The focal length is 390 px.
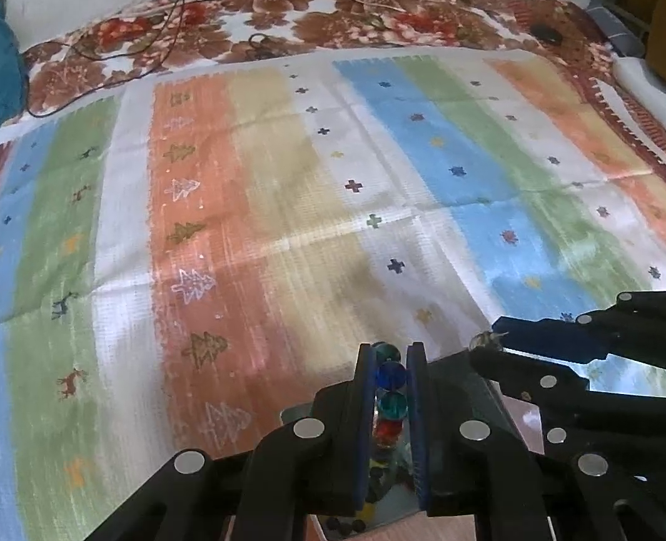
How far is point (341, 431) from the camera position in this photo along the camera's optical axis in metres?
0.081

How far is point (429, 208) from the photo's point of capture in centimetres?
41.2

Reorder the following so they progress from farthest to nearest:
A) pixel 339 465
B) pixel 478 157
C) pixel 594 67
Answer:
pixel 594 67, pixel 478 157, pixel 339 465

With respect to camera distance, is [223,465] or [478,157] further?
[478,157]

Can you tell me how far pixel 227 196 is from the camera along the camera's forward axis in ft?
1.356

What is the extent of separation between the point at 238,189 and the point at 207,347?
0.188 meters

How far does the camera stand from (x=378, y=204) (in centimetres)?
41.1

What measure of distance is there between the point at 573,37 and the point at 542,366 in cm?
108.9

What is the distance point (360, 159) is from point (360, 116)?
0.103 meters

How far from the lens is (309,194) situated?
416 millimetres

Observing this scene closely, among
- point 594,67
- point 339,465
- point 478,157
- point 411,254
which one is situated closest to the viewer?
point 339,465

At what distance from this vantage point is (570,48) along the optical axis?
76.0 centimetres

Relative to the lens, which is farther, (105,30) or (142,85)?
(105,30)

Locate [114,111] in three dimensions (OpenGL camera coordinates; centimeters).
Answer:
(-35.9, 24.7, -50.6)

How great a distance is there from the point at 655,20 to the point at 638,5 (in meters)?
0.159

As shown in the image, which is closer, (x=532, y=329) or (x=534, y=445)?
(x=532, y=329)

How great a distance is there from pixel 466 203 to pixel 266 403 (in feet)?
1.013

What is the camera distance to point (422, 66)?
0.641m

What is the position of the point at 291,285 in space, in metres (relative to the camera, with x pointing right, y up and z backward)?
(-0.038, -0.014, -0.353)

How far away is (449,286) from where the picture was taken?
14.02 inches

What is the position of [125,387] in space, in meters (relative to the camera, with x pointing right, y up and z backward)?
(-0.179, -0.097, -0.282)

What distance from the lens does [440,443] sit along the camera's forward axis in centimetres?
7.5

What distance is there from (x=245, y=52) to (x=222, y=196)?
39.5 centimetres
